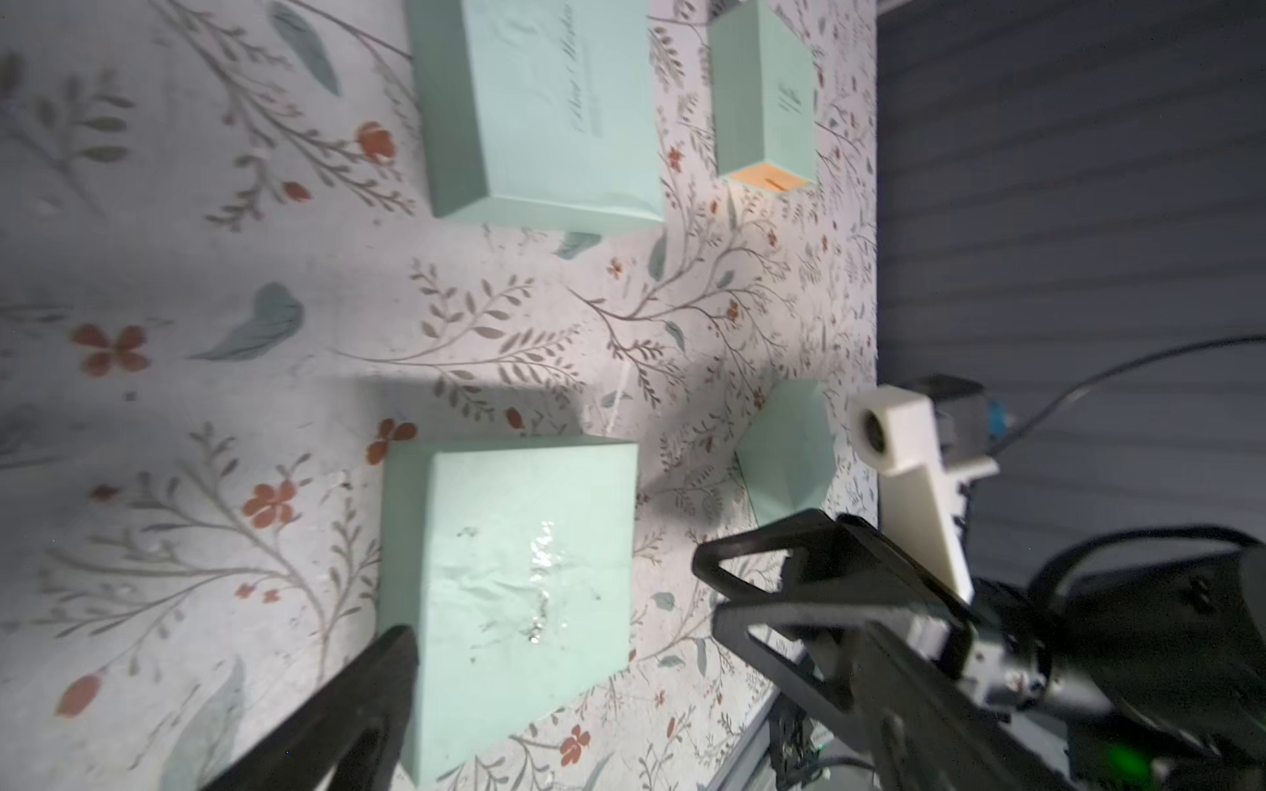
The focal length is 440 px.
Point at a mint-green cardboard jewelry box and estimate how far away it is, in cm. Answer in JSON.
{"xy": [529, 72], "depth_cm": 14.9}
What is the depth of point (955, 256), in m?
0.595
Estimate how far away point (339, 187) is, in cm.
13.9
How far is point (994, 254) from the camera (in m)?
0.568
